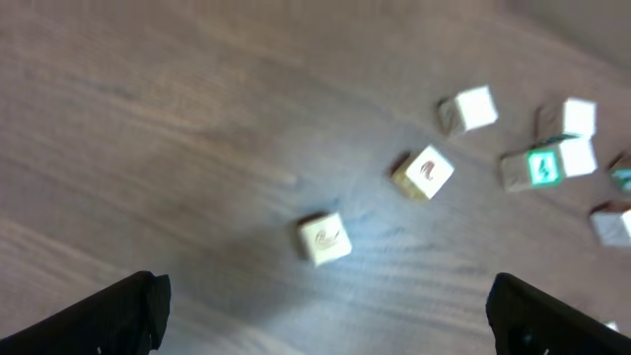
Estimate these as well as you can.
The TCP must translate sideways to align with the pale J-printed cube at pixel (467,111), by 12.7cm right.
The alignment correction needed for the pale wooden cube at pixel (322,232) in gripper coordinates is 0.5cm right and 6.7cm down.
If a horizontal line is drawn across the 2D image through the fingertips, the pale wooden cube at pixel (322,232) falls above it.
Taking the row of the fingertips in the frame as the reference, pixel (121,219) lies above it.
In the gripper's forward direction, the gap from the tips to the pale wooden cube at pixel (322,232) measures 12.3cm.
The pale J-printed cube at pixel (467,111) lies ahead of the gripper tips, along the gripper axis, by 19.4cm.
